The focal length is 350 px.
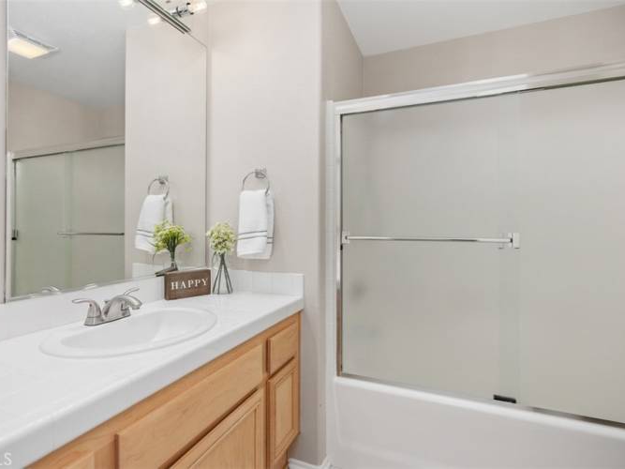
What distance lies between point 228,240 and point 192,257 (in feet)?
0.83

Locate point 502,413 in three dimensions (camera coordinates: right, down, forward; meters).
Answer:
(0.82, 0.77, 1.51)

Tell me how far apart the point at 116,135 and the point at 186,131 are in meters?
0.38

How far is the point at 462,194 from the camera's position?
5.53 feet

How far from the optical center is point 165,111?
1.60 m

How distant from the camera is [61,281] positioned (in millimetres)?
1158

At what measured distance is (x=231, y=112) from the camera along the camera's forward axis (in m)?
1.79

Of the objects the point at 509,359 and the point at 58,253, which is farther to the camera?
the point at 509,359

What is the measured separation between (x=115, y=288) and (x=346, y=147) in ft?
4.03

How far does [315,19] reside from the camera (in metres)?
1.64

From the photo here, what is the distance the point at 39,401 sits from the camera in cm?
64

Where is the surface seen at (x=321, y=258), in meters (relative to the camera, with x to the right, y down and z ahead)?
(0.04, 0.12, 1.69)

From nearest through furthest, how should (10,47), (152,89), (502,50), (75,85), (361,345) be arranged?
(10,47)
(75,85)
(152,89)
(361,345)
(502,50)

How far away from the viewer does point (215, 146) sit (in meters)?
1.82

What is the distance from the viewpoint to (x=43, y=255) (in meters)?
1.11

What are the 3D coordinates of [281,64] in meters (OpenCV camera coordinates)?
(-0.15, -0.83, 1.69)

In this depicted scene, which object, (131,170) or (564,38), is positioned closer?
(131,170)

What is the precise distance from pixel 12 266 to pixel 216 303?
27.5 inches

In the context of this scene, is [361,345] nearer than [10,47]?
No

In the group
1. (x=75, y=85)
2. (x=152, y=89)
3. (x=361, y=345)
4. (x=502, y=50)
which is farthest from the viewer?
(x=502, y=50)

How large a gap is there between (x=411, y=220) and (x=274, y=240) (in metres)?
0.70

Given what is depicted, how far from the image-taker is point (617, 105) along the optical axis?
64.0 inches

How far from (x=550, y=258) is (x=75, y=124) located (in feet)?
6.98
